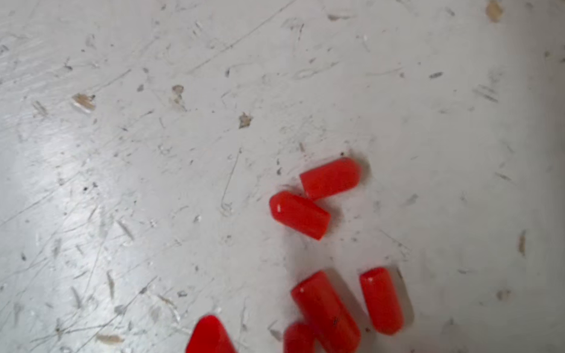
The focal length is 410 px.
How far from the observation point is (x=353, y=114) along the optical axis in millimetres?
132

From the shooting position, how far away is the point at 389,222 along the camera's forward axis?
133 millimetres

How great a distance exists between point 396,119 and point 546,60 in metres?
0.046

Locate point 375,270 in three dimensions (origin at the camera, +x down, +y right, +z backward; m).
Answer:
(0.027, 0.028, -0.131)

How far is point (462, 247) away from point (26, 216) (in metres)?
0.142

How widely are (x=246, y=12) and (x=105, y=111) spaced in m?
0.055

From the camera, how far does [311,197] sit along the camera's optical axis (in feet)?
0.417

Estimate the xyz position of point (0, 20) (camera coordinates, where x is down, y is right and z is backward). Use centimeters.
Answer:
(-5.0, -9.7, -12.6)

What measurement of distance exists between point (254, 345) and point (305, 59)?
0.087 meters

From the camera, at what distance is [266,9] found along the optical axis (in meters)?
0.130

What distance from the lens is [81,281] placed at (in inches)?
5.07

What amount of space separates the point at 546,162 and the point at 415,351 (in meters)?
0.066

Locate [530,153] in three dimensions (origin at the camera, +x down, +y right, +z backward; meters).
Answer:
(-0.006, 0.073, -0.135)

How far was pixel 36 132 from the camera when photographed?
12.7 centimetres

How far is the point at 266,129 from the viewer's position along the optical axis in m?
0.131

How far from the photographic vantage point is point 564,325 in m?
0.136

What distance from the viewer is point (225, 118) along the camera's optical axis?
0.130 m

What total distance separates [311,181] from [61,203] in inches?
3.28
